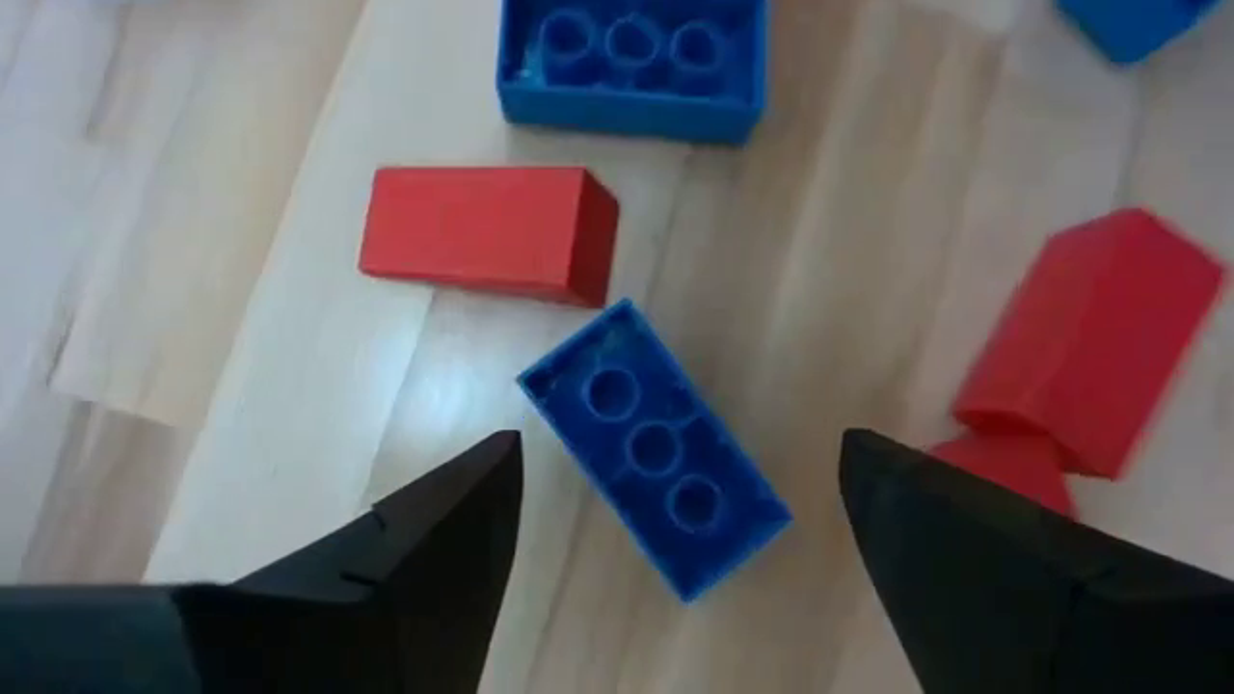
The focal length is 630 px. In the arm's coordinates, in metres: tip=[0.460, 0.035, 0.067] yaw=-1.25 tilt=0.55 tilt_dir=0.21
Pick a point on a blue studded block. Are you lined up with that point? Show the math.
Blue studded block: pixel (652, 448)
Going straight down, the gripper lands at: (657, 465)
Gap right in the image ≈ -0.001 m
Gap up in the image ≈ 0.004 m
Image right, in the arm's axes = (cos(yaw), sin(yaw)) = (cos(-1.25), sin(-1.25)) = (0.315, -0.949)
Image up, in the arm's axes = (-sin(yaw), cos(yaw)) = (0.949, 0.315)
Move = gap right × image right + gap up × image up = -0.001 × (0.315, -0.949) + 0.004 × (0.949, 0.315) = (0.003, 0.002) m
New position = tip + move = (0.460, 0.035) + (0.003, 0.002) = (0.463, 0.037) m
Distance to move = √(0.003² + 0.002²) = 0.004 m
Lined up (within 0.02 m)? 0.004 < 0.02, so yes
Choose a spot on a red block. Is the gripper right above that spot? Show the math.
Red block: pixel (488, 234)
Going straight down, the gripper lands at: (657, 465)
Gap right in the image ≈ -0.040 m
Gap up in the image ≈ 0.054 m
Image right, in the arm's axes = (cos(yaw), sin(yaw)) = (cos(-1.25), sin(-1.25)) = (0.315, -0.949)
Image up, in the arm's axes = (-sin(yaw), cos(yaw)) = (0.949, 0.315)
Move = gap right × image right + gap up × image up = -0.040 × (0.315, -0.949) + 0.054 × (0.949, 0.315) = (0.039, 0.055) m
New position = tip + move = (0.460, 0.035) + (0.039, 0.055) = (0.499, 0.090) m
Distance to move = √(0.039² + 0.055²) = 0.067 m
Lined up (within 0.02 m)? 0.067 ≥ 0.02, so no
